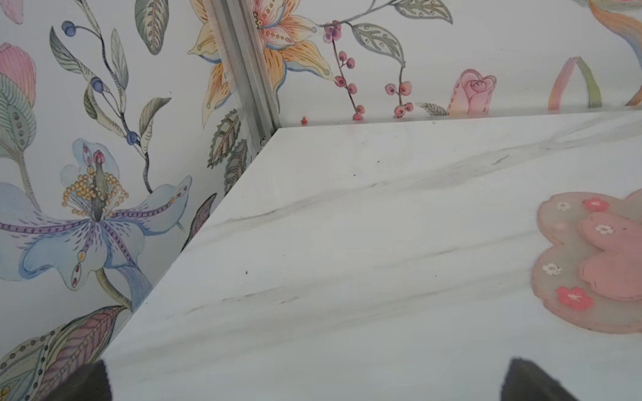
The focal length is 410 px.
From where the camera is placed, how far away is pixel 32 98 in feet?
0.989

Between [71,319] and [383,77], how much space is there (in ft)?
1.323

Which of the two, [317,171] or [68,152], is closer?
[68,152]

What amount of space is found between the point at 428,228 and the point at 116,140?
0.287m

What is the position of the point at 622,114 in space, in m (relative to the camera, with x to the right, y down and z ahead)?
(0.286, -0.078, 0.396)

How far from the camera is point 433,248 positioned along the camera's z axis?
31.2 centimetres

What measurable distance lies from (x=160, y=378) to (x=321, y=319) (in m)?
0.109

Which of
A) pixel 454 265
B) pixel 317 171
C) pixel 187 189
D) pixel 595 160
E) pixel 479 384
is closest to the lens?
pixel 479 384

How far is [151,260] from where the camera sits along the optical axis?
1.381 ft

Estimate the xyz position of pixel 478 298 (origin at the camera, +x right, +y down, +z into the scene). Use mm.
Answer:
(98, 56, 271)

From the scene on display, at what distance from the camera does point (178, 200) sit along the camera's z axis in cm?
45.3

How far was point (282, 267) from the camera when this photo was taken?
1.086ft

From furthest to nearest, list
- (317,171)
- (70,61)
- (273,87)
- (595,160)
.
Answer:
(273,87), (317,171), (595,160), (70,61)

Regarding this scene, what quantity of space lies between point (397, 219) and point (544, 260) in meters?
0.108

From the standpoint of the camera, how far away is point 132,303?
404mm

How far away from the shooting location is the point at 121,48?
1.214 feet

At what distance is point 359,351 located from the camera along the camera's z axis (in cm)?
26.0

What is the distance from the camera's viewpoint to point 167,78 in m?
0.428

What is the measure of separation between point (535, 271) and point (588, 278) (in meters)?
0.029

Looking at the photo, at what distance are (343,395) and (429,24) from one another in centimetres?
37.5

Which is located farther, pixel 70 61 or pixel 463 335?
pixel 70 61

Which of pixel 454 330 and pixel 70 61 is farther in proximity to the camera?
pixel 70 61

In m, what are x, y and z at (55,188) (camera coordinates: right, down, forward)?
(-0.213, -0.010, 0.325)
